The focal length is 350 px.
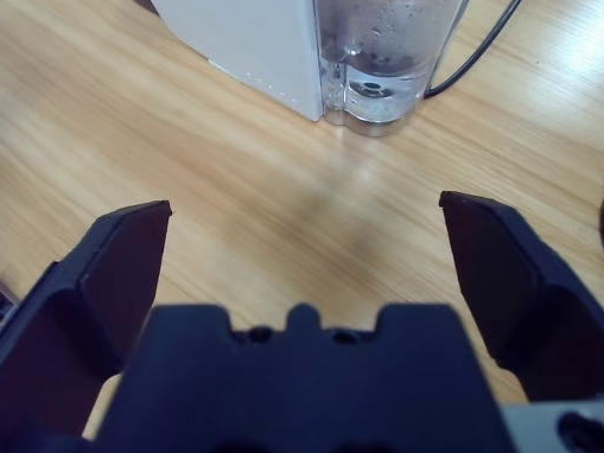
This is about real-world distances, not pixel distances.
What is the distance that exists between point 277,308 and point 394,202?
127 mm

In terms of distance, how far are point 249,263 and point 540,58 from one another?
0.305 m

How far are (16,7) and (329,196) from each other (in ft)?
1.348

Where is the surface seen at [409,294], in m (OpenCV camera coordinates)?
(0.082, 0.052, 0.268)

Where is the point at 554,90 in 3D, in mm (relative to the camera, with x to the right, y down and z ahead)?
(213, -114, 293)

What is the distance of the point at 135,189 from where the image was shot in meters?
0.311

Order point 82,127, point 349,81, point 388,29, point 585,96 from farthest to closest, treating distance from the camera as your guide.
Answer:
point 82,127 > point 585,96 > point 349,81 > point 388,29

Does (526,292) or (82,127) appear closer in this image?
(526,292)

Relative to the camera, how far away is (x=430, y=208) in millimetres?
282

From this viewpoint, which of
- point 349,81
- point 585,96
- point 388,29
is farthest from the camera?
point 585,96

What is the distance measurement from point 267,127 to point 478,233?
0.797 ft

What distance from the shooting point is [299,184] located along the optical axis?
0.297 metres

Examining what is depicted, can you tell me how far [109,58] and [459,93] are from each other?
13.14 inches

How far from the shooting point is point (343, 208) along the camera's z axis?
0.947ft

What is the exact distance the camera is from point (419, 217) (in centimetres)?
28.1

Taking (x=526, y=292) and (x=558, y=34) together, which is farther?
(x=558, y=34)

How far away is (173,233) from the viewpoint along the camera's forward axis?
0.298 metres

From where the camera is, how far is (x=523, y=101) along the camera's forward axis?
0.293m

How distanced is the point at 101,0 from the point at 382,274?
39.9 centimetres

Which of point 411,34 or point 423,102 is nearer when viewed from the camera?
point 411,34

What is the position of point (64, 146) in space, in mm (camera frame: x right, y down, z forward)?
(-222, -75, 328)

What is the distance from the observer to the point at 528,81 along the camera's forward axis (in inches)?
11.69

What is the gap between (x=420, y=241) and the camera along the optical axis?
276 millimetres
